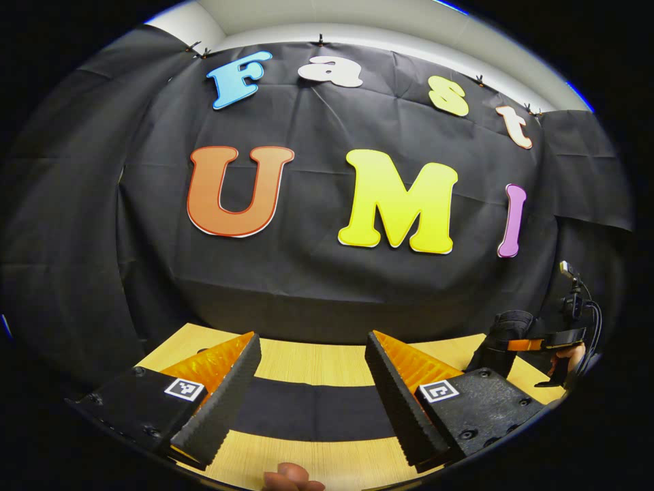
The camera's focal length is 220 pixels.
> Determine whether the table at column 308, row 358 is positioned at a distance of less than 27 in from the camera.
yes
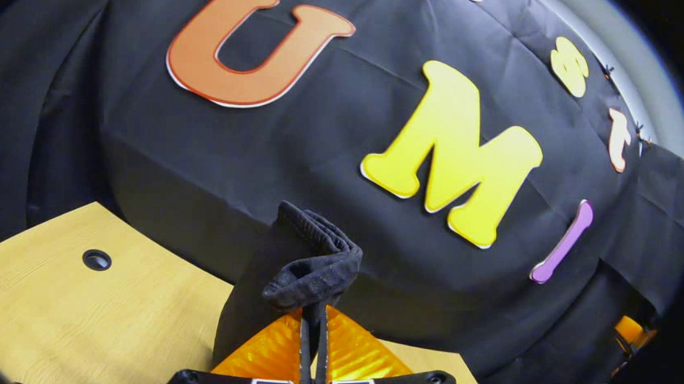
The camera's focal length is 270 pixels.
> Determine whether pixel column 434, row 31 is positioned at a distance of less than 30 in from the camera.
yes
